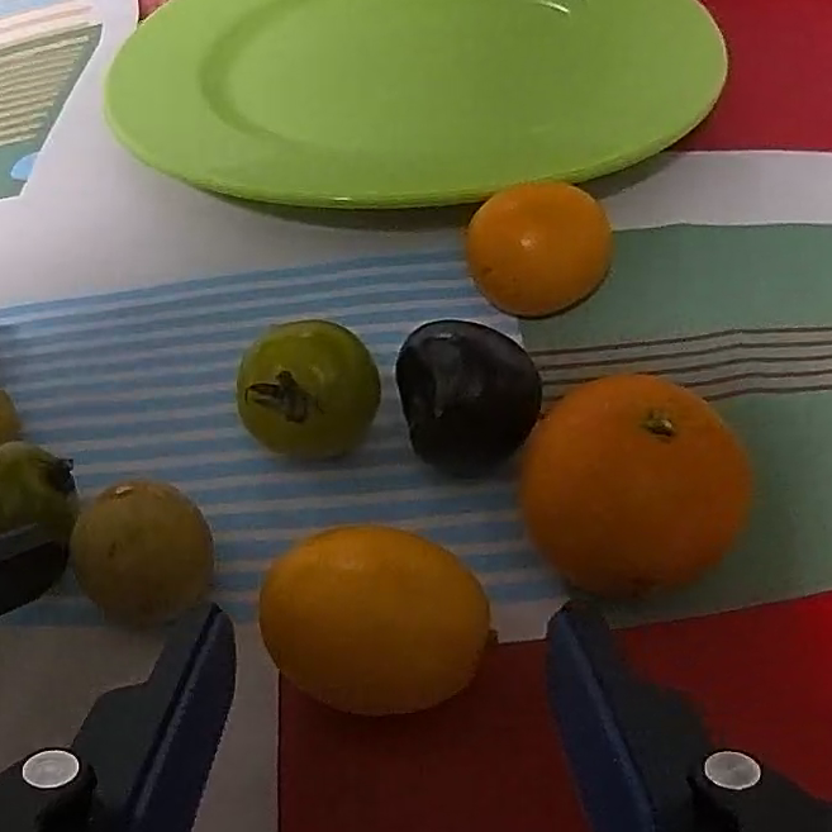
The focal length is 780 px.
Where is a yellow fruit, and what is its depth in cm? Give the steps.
Position in the image: (372, 619)
Endpoints: (257, 621), (493, 621)
Apparent size = 493 − 257 = 236 px
Actual size ≈ 3.8 cm
Depth = focal length × actual size ÷ apparent size = 780 × 3.8 ÷ 236 = 12.6 cm
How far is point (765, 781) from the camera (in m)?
0.067
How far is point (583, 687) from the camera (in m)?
0.090
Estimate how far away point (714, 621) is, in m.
0.136
